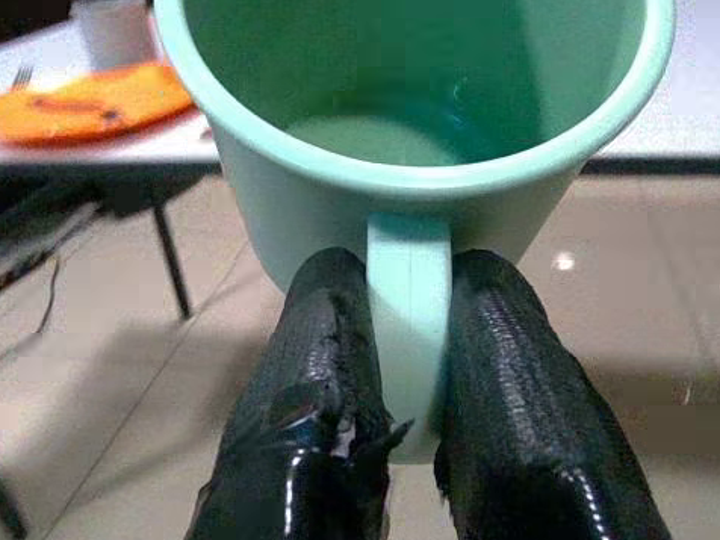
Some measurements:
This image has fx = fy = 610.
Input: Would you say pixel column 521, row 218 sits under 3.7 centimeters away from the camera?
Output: nope
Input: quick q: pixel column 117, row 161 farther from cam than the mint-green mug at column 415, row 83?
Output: yep
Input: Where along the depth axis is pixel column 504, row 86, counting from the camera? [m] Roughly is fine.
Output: 0.15 meters
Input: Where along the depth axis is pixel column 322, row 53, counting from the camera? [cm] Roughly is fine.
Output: 15 centimeters
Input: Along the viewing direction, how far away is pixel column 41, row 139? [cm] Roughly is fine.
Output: 48 centimeters
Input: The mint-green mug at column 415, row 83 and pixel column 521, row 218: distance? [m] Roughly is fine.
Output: 0.08 meters
